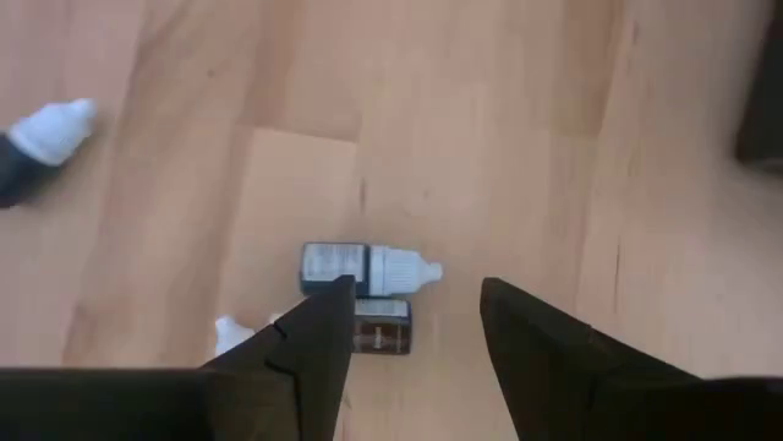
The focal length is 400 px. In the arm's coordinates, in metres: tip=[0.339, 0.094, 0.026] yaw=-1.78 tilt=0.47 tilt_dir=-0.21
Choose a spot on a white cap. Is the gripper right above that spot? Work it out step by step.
White cap: at (401, 271)
Going straight down, the gripper lands at: (418, 285)
Error right in the image ≈ -0.006 m
Error up in the image ≈ 0.005 m
Image right, in the arm's axes = (cos(yaw), sin(yaw)) = (cos(-1.78), sin(-1.78)) = (-0.208, -0.978)
Image up, in the arm's axes = (-sin(yaw), cos(yaw)) = (0.978, -0.208)
Move = error right · image right + error up · image up = -0.006 · (-0.208, -0.978) + 0.005 · (0.978, -0.208) = (0.006, 0.005) m
New position = tip + move = (0.339, 0.094) + (0.006, 0.005) = (0.345, 0.099) m
Length of the move = √(0.006² + 0.005²) = 0.008 m
Lined up (within 0.02 m)? 0.008 < 0.02, so yes
